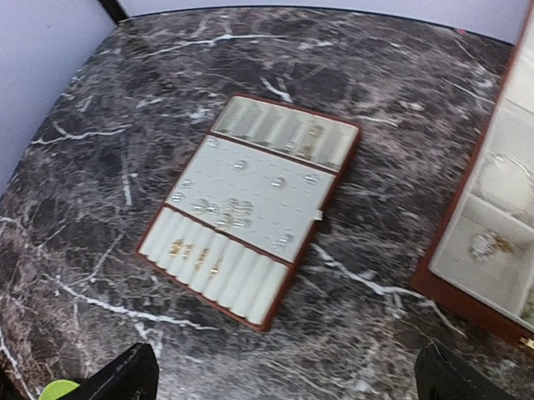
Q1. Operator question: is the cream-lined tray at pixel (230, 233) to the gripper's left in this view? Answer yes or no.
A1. yes

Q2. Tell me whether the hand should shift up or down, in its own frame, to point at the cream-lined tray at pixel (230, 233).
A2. down

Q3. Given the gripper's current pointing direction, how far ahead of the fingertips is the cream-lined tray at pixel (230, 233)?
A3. 17.9 cm

